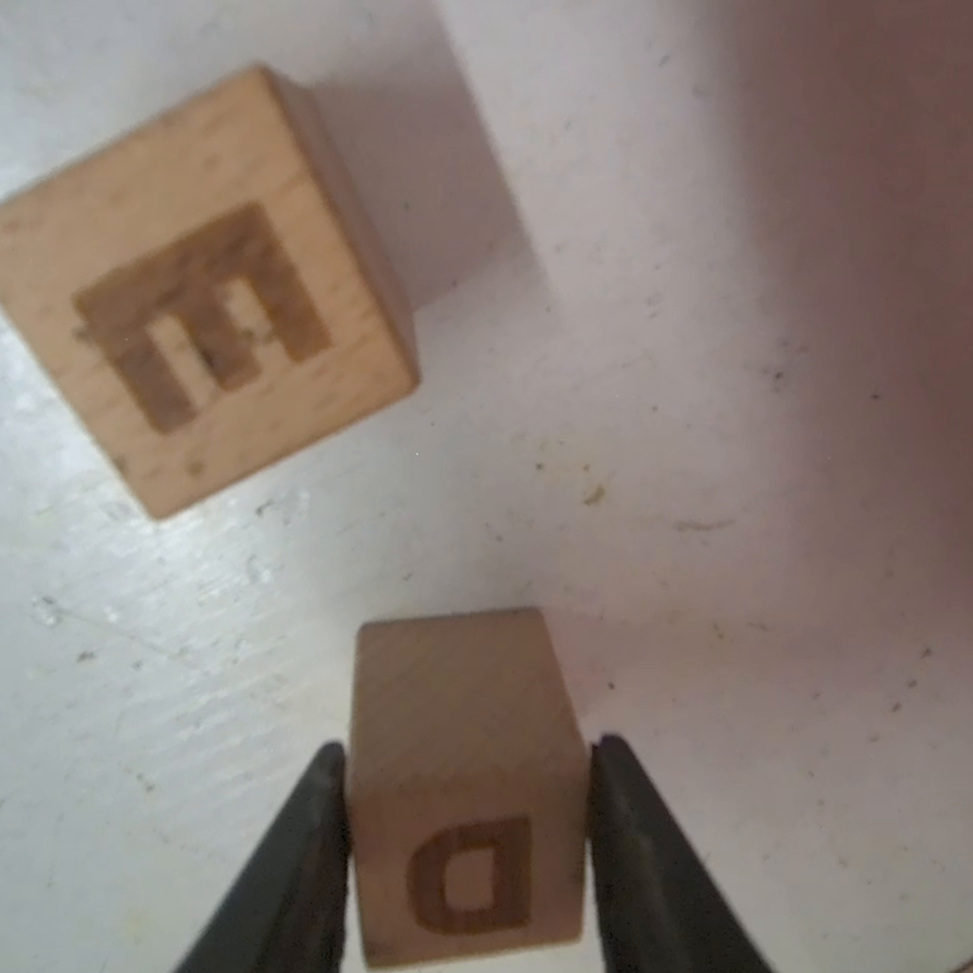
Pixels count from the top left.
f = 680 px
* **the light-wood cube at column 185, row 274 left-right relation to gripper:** Left.
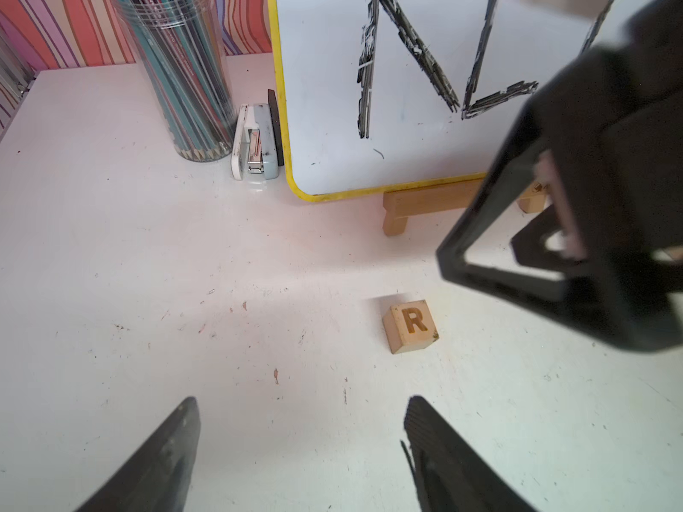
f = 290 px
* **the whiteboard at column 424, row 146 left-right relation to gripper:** Right.
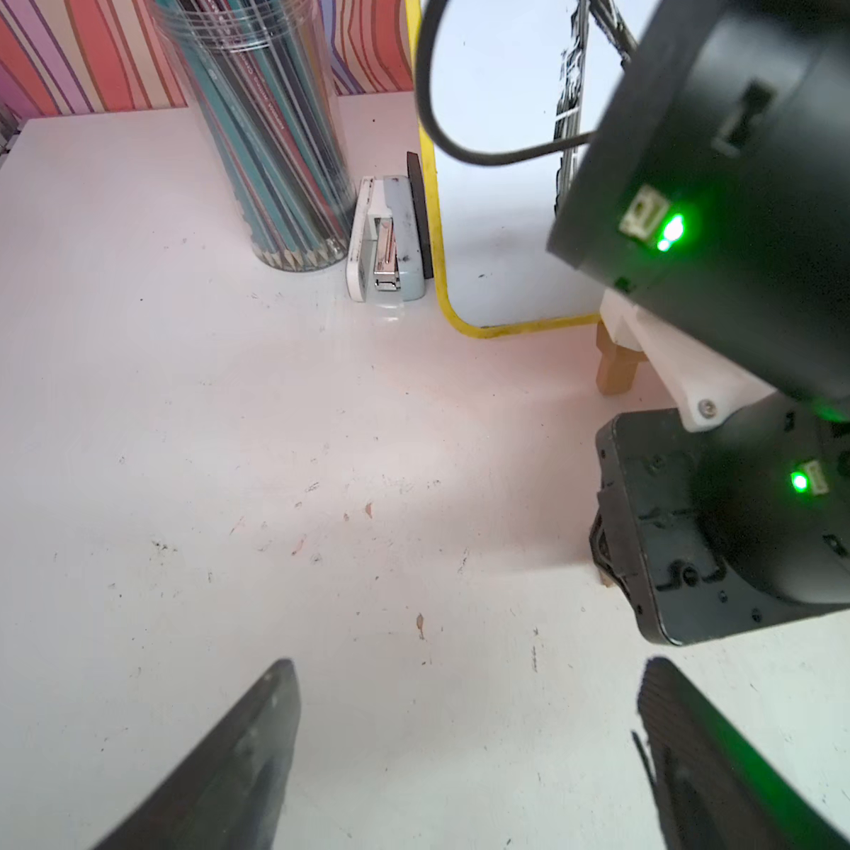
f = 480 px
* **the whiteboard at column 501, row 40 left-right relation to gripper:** Right.
